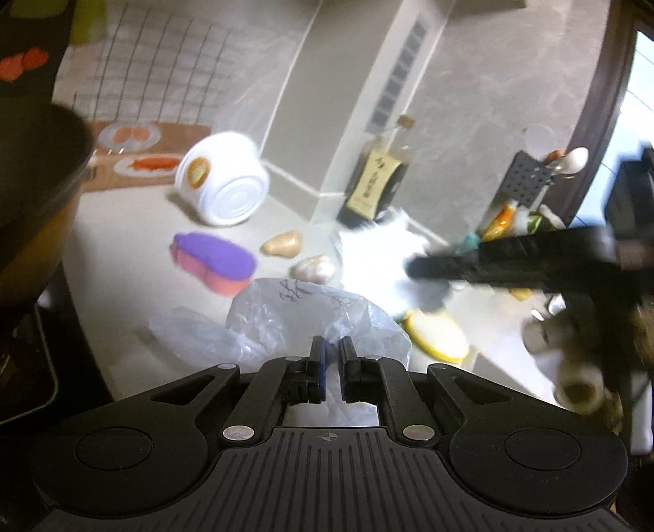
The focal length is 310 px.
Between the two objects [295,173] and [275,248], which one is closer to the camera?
[275,248]

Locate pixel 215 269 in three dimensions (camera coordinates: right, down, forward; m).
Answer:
(-0.124, -0.002, 0.321)

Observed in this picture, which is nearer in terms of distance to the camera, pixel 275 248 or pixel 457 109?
pixel 275 248

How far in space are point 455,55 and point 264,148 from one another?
0.493 metres

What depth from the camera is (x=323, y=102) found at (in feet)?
1.737

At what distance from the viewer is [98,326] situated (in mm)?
219

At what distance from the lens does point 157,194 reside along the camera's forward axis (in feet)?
1.497

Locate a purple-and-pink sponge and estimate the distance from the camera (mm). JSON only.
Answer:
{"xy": [212, 262], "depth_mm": 325}

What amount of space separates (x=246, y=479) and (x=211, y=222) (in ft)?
1.389

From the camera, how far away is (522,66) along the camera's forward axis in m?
0.436

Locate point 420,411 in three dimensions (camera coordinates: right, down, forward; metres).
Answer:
(0.024, 0.036, 0.070)

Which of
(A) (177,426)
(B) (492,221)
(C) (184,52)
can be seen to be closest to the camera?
(A) (177,426)

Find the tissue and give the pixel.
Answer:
(380, 246)

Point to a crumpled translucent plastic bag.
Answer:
[282,315]

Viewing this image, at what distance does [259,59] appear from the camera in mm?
481

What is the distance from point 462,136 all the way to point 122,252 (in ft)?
2.155

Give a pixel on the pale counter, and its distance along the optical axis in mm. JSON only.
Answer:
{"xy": [134, 229], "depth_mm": 357}

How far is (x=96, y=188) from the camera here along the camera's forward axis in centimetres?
38.2

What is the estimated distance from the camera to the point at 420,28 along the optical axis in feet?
1.514

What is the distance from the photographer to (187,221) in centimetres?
42.8

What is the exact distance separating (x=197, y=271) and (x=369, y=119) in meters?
0.436
